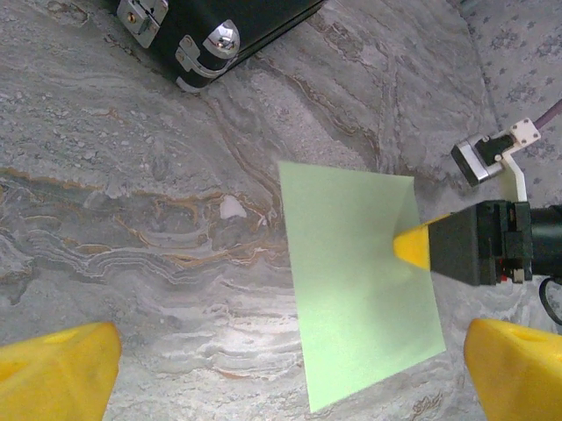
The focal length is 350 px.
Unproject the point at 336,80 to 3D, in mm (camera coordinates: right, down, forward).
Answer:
(55, -139, 366)

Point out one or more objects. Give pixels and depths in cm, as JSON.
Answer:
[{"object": "paper", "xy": [360, 281], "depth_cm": 31.6}]

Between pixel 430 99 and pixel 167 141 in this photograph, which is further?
pixel 430 99

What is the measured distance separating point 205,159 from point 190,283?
89 millimetres

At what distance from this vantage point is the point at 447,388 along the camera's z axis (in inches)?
14.18

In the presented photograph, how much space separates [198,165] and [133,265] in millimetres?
82

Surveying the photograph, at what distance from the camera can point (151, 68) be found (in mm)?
239

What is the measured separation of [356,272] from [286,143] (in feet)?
0.436

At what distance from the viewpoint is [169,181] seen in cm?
22.8

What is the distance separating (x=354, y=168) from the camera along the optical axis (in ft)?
1.141

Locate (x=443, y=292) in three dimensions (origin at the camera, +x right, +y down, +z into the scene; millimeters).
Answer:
(183, 94, 396)

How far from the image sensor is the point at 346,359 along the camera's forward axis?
0.285 metres

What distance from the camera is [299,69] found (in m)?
0.333

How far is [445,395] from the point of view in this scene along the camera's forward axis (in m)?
0.355

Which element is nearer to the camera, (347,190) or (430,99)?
(347,190)

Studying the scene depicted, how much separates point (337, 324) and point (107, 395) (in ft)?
0.733

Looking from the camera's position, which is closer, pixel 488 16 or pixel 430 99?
pixel 430 99

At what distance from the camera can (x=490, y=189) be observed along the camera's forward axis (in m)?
0.545
